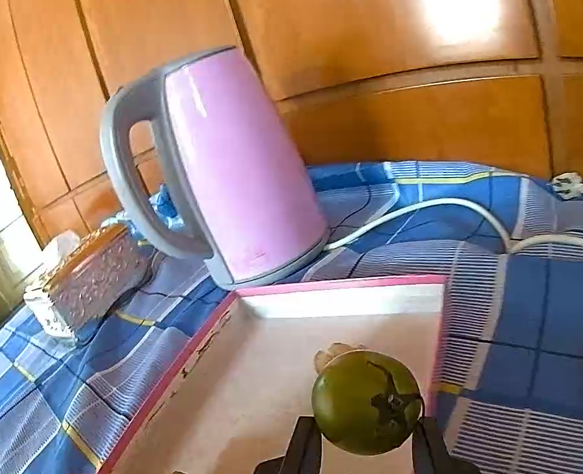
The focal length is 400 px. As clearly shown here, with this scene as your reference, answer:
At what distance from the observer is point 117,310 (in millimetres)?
521

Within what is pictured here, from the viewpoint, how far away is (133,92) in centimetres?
32.8

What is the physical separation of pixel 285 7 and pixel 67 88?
0.627 m

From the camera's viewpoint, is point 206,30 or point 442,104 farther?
point 206,30

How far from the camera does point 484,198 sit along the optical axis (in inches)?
16.52

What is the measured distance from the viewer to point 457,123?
44.7 cm

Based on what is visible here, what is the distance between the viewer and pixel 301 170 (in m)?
0.415

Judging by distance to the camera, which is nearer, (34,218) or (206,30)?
(206,30)

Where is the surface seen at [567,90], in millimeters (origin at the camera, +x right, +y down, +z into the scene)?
(294, -186, 352)

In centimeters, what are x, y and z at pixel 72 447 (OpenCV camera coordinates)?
(-20.1, 16.5, 27.4)

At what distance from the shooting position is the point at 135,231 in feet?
2.083

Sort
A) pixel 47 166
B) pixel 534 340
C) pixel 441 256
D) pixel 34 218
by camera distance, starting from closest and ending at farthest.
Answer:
1. pixel 534 340
2. pixel 441 256
3. pixel 47 166
4. pixel 34 218

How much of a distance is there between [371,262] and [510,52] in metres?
0.292

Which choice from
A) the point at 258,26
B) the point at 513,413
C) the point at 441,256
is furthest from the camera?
the point at 258,26

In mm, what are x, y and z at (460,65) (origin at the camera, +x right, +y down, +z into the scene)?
(186, -215, 416)

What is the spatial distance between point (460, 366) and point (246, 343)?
177mm

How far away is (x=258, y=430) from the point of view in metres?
0.233

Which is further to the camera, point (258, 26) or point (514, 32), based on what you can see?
point (258, 26)

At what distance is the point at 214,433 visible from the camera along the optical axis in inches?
9.58

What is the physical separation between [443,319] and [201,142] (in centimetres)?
26.2

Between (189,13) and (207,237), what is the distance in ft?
1.358

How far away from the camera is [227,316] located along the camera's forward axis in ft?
1.123

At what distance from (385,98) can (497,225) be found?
0.735ft
